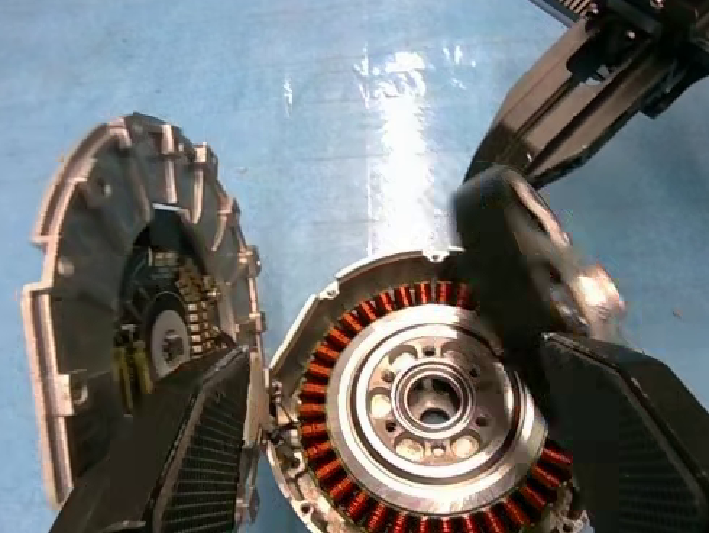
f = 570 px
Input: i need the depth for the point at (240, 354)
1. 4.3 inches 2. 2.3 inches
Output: 1. 4.3 inches
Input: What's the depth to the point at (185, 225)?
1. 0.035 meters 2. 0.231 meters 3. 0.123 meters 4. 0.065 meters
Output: 3. 0.123 meters
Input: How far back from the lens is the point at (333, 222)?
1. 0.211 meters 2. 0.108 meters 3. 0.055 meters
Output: 1. 0.211 meters
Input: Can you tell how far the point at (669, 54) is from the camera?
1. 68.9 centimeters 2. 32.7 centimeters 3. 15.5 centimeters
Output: 3. 15.5 centimeters
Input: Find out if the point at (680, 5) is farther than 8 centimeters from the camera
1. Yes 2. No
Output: 1. Yes
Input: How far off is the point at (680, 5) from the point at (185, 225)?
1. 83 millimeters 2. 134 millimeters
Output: 2. 134 millimeters
